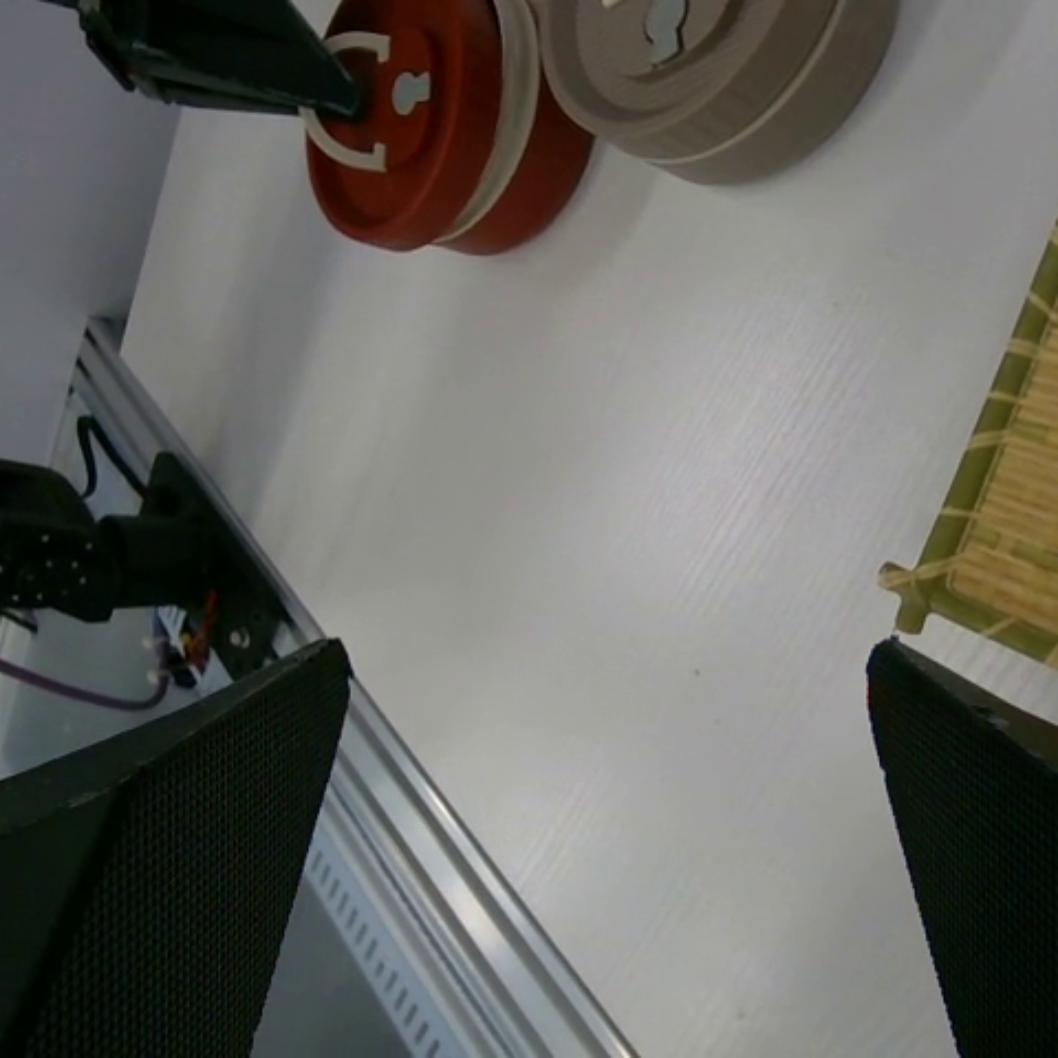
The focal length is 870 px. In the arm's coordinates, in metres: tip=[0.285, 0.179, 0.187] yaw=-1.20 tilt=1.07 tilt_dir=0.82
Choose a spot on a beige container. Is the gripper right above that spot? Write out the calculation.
Beige container: at (719, 89)
Going straight down, the gripper lands at: (903, 618)
Error right in the picture: about -0.043 m
Error up in the picture: about 0.165 m
Picture right, in the arm's axes = (cos(yaw), sin(yaw)) = (cos(-1.20), sin(-1.20)) = (0.362, -0.932)
Picture up, in the arm's axes = (-sin(yaw), cos(yaw)) = (0.932, 0.362)
Move = error right * picture right + error up * picture up = -0.043 * (0.362, -0.932) + 0.165 * (0.932, 0.362) = (0.138, 0.100) m
Target = tip + move = (0.285, 0.179) + (0.138, 0.100) = (0.423, 0.279) m
Length of the move = sqrt(0.138^2 + 0.100^2) = 0.170 m
Lined up (within 0.02 m)? 0.170 >= 0.02, so no
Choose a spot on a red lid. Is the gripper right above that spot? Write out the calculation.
Red lid: at (435, 98)
Going straight down, the gripper lands at: (903, 618)
Error right in the picture: about -0.172 m
Error up in the picture: about 0.202 m
Picture right, in the arm's axes = (cos(yaw), sin(yaw)) = (cos(-1.20), sin(-1.20)) = (0.362, -0.932)
Picture up, in the arm's axes = (-sin(yaw), cos(yaw)) = (0.932, 0.362)
Move = error right * picture right + error up * picture up = -0.172 * (0.362, -0.932) + 0.202 * (0.932, 0.362) = (0.126, 0.233) m
Target = tip + move = (0.285, 0.179) + (0.126, 0.233) = (0.411, 0.412) m
Length of the move = sqrt(0.126^2 + 0.233^2) = 0.265 m
Lined up (within 0.02 m)? 0.265 >= 0.02, so no
